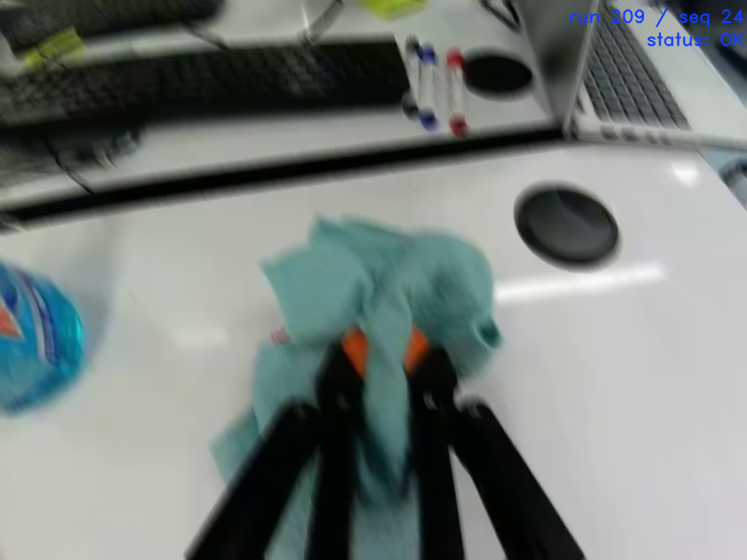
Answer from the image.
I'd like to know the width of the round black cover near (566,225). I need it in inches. 3.5
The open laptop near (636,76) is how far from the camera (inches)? 12.4
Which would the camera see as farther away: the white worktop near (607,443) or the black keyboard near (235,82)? black keyboard
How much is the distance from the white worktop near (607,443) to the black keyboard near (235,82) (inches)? 17.7
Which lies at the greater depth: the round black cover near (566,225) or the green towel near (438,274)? round black cover
